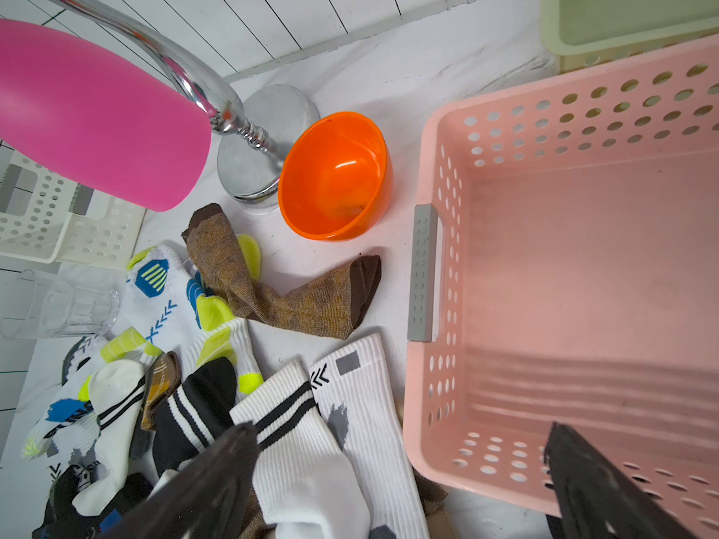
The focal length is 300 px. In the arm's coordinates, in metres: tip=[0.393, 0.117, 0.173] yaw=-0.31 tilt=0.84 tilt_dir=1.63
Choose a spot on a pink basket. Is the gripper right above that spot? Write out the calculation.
Pink basket: at (635, 289)
Where the gripper would land: (475, 401)
Offset right in the picture ≈ 0.112 m
Offset up in the picture ≈ 0.070 m
Picture right, in the arm's axes = (cos(yaw), sin(yaw)) = (cos(-0.31), sin(-0.31)) = (0.952, -0.305)
Picture up, in the arm's axes = (-sin(yaw), cos(yaw)) = (0.305, 0.952)
Move = offset right × picture right + offset up × picture up = 0.112 × (0.952, -0.305) + 0.070 × (0.305, 0.952) = (0.128, 0.032) m
Goal = tip + move = (0.393, 0.117) + (0.128, 0.032) = (0.521, 0.149) m
Length of the move = √(0.128² + 0.032²) = 0.132 m
Lined up (within 0.02 m)? 0.132 ≥ 0.02, so no
